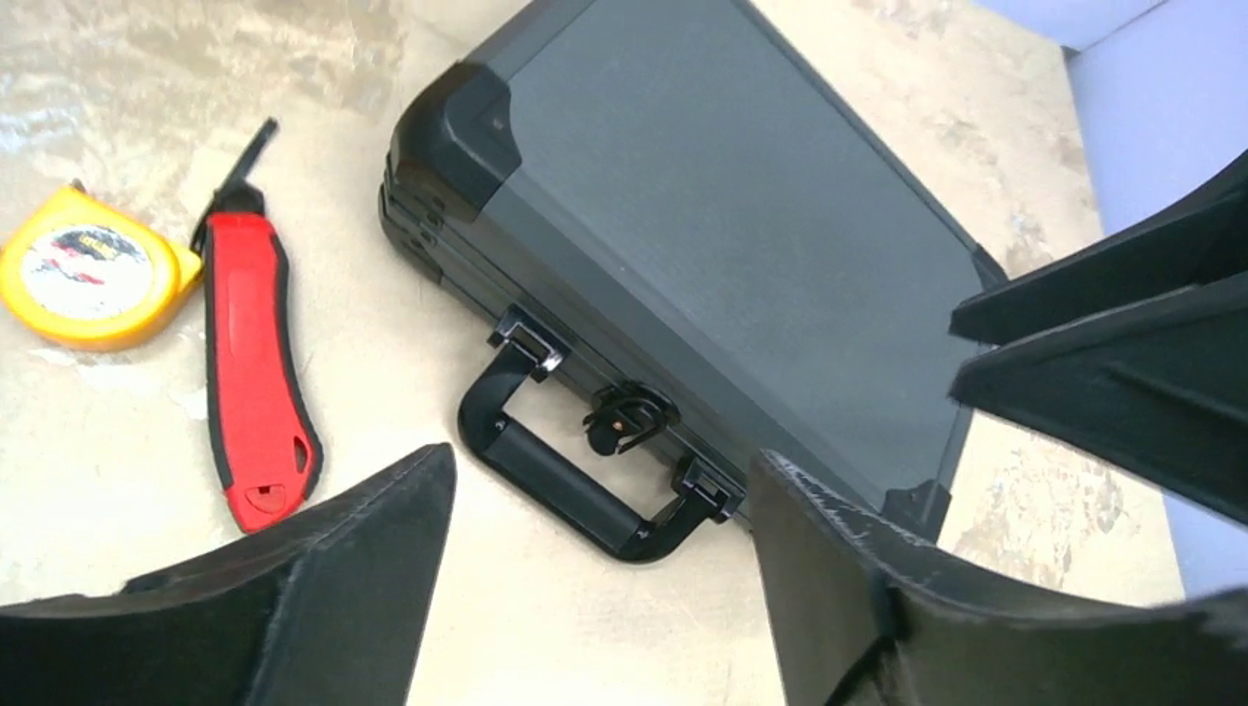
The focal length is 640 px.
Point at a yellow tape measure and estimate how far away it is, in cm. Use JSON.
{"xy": [97, 280], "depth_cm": 25.2}
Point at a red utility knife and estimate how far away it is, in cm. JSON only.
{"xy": [267, 444], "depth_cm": 26.6}
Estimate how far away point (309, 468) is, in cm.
27.2
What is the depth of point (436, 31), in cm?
36.9
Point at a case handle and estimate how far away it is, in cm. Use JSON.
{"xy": [639, 540], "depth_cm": 33.2}
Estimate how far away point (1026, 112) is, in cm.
65.9
